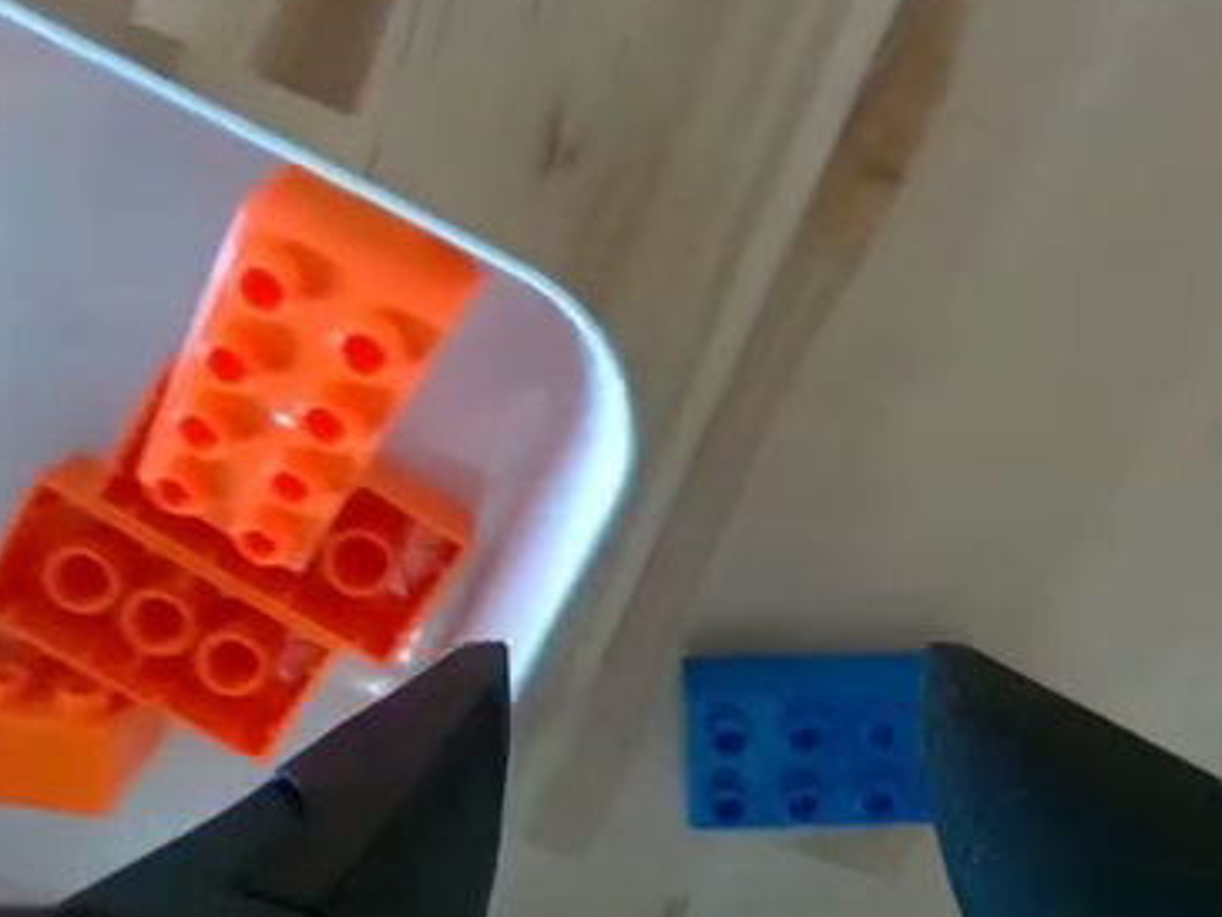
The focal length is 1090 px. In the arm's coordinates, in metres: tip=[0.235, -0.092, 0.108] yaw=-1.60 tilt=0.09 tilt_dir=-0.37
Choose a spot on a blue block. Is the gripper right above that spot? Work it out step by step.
Blue block: pixel (804, 733)
Where the gripper would land: (664, 453)
Gap right in the image ≈ 0.028 m
Gap up in the image ≈ -0.056 m
Image right, in the arm's axes = (cos(yaw), sin(yaw)) = (cos(-1.60), sin(-1.60)) = (-0.029, -1.000)
Image up, in the arm's axes = (-sin(yaw), cos(yaw)) = (1.000, -0.029)
Move = gap right × image right + gap up × image up = 0.028 × (-0.029, -1.000) + (-0.056) × (1.000, -0.029) = (-0.057, -0.026) m
Goal = tip + move = (0.235, -0.092) + (-0.057, -0.026) = (0.178, -0.118) m
Length of the move = √((-0.057)² + (-0.026)²) = 0.063 m
Lined up (within 0.02 m)? 0.063 ≥ 0.02, so no
